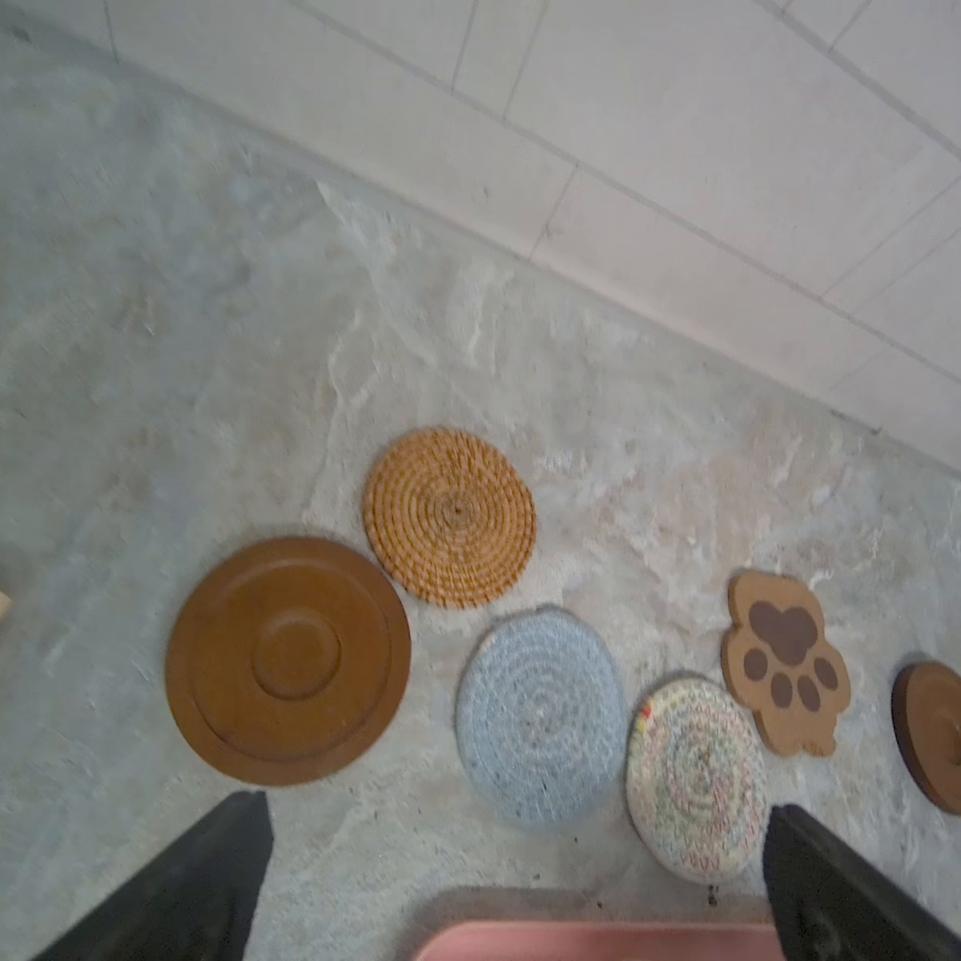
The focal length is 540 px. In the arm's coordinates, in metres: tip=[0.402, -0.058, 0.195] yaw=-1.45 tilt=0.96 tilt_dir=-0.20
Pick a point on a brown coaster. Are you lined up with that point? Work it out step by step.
Brown coaster: at (291, 635)
Spot straight below the gripper: (343, 792)
Error right in the picture ≈ -0.034 m
Error up in the picture ≈ 0.066 m
Picture right, in the arm's axes = (cos(yaw), sin(yaw)) = (cos(-1.45), sin(-1.45)) = (0.121, -0.993)
Picture up, in the arm's axes = (-sin(yaw), cos(yaw)) = (0.993, 0.121)
Move = error right × picture right + error up × picture up = -0.034 × (0.121, -0.993) + 0.066 × (0.993, 0.121) = (0.061, 0.042) m
Target = tip + move = (0.402, -0.058) + (0.061, 0.042) = (0.463, -0.016) m
Length of the move = √(0.061² + 0.042²) = 0.074 m
Lined up (within 0.02 m)? 0.074 ≥ 0.02, so no
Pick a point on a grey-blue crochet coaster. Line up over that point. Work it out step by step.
Grey-blue crochet coaster: at (541, 718)
Spot straight below the gripper: (343, 792)
Error right in the picture ≈ 0.102 m
Error up in the picture ≈ 0.033 m
Picture right, in the arm's axes = (cos(yaw), sin(yaw)) = (cos(-1.45), sin(-1.45)) = (0.121, -0.993)
Picture up, in the arm's axes = (-sin(yaw), cos(yaw)) = (0.993, 0.121)
Move = error right × picture right + error up × picture up = 0.102 × (0.121, -0.993) + 0.033 × (0.993, 0.121) = (0.045, -0.097) m
Target = tip + move = (0.402, -0.058) + (0.045, -0.097) = (0.447, -0.155) m
Length of the move = √(0.045² + (-0.097)²) = 0.107 m
Lined up before the move (within 0.02 m)? 0.107 ≥ 0.02, so no
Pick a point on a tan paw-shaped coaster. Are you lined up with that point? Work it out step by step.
Tan paw-shaped coaster: at (787, 675)
Spot straight below the gripper: (343, 792)
Error right in the picture ≈ 0.299 m
Error up in the picture ≈ 0.064 m
Picture right, in the arm's axes = (cos(yaw), sin(yaw)) = (cos(-1.45), sin(-1.45)) = (0.121, -0.993)
Picture up, in the arm's axes = (-sin(yaw), cos(yaw)) = (0.993, 0.121)
Move = error right × picture right + error up × picture up = 0.299 × (0.121, -0.993) + 0.064 × (0.993, 0.121) = (0.100, -0.289) m
Target = tip + move = (0.402, -0.058) + (0.100, -0.289) = (0.502, -0.347) m
Length of the move = √(0.100² + (-0.289)²) = 0.306 m
Lined up (within 0.02 m)? 0.306 ≥ 0.02, so no
